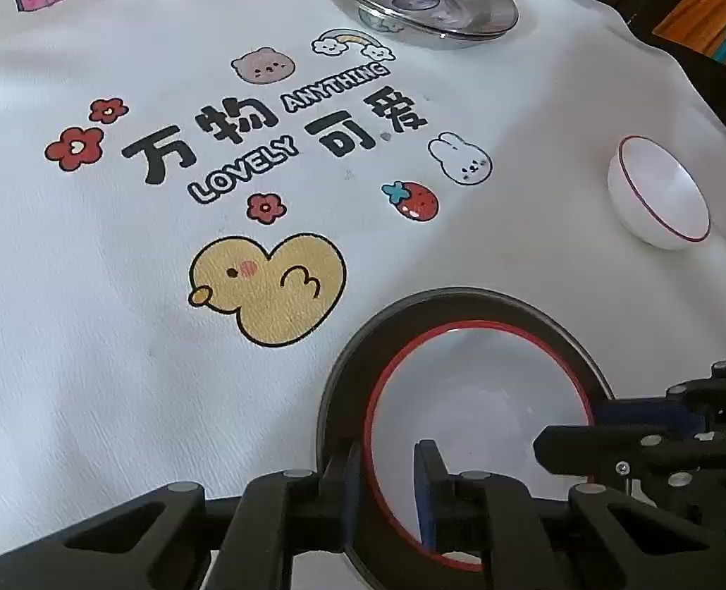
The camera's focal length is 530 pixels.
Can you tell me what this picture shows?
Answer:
A black gripper is held over a white bowl in a metal dish, on a white cloth printed with cartoon drawings and lettering, with another white bowl and a shiny metal item nearby.
Which of the surface at column 590, row 77 and the surface at column 287, row 318 is at the greater distance from the camera?
Answer:
The surface at column 590, row 77.
What distance separates the red-rimmed bowl near column 474, row 407 from the camera?
Answer:
18.0 cm.
How far does the surface at column 307, row 125 sit from the steel plate near column 344, row 392?
Answer:
17.4 cm.
Depth estimate for the steel plate near column 344, row 392, please.
Answer:
16.4 cm.
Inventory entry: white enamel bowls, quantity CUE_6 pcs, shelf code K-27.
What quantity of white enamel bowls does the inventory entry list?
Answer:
The entry lists a quantity of CUE_6 pcs.
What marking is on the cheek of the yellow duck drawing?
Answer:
A pink blush spot
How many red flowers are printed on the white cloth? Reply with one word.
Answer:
Three
